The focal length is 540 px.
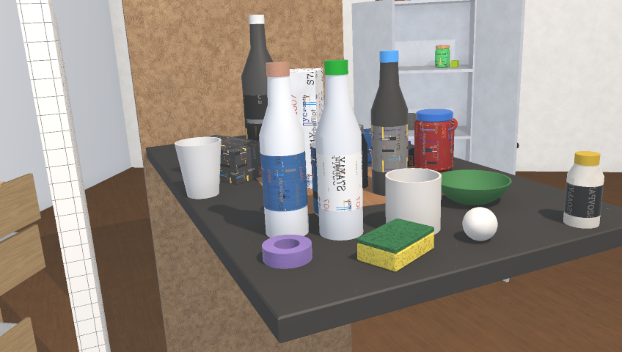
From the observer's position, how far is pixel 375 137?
87.0 centimetres

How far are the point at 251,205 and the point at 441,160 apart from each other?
1.209ft

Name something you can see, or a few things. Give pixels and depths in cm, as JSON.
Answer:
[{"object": "ball", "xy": [480, 224], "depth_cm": 66.6}, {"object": "bottle", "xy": [339, 159], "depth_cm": 68.1}, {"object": "sponge", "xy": [395, 244], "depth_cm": 61.5}]

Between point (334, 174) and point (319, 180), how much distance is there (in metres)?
0.029

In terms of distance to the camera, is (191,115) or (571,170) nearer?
(571,170)

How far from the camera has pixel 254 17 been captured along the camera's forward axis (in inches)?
40.62

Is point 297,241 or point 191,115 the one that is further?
point 191,115

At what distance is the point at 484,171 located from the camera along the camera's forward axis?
0.877 m

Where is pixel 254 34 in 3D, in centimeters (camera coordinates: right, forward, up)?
(-11.0, 104.1, 27.3)

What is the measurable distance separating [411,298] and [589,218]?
0.293 meters

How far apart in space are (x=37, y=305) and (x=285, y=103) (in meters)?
2.050

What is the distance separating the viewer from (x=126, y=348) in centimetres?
193.2

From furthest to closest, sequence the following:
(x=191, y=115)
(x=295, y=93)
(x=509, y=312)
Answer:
(x=509, y=312) → (x=191, y=115) → (x=295, y=93)

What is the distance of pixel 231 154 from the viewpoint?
97.9 cm

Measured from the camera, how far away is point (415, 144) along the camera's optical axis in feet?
3.342

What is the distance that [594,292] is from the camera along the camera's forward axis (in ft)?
7.143

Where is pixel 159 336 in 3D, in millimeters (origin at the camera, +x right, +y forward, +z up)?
(-563, 2003, -596)

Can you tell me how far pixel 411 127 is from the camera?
8.342 ft
